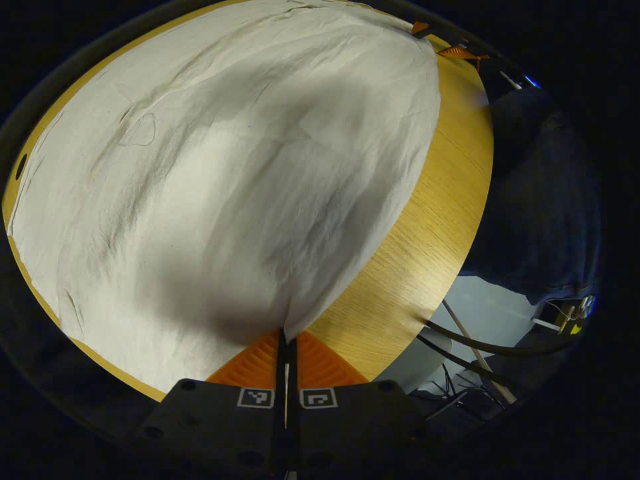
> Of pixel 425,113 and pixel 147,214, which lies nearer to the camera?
pixel 147,214
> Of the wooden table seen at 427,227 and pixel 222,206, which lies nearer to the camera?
pixel 222,206
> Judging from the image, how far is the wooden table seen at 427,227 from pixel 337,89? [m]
0.106 m
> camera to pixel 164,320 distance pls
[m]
0.087 m
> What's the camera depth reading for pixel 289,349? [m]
0.100 m
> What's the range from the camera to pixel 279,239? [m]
0.100 m
